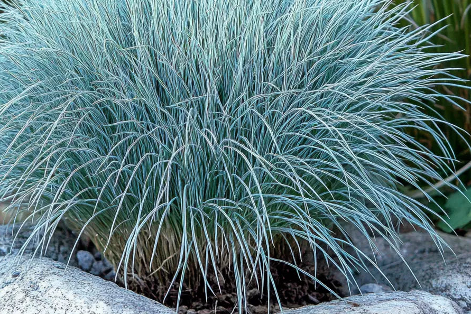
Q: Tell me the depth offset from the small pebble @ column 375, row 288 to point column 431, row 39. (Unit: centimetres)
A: Approx. 17.2 cm.
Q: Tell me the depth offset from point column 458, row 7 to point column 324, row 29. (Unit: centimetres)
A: Approx. -21.8 cm.
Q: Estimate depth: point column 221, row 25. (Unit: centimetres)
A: Approx. 69.3 cm.
